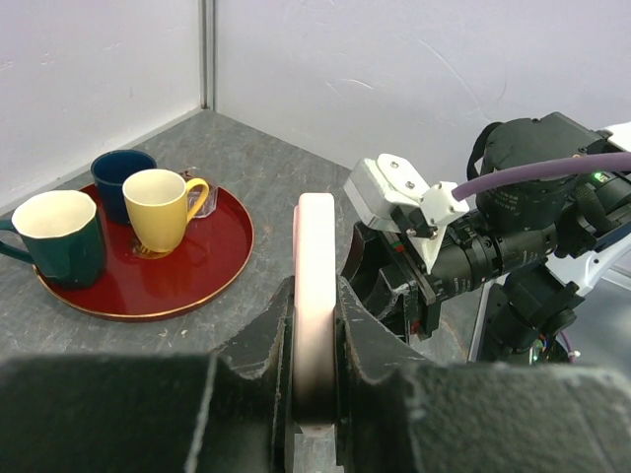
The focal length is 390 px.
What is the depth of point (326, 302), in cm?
10.8
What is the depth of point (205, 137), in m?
0.82
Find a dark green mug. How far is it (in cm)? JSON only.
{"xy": [57, 224], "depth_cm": 43.5}
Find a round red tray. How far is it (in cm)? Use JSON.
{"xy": [143, 288], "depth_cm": 52.6}
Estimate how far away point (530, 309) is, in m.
0.49
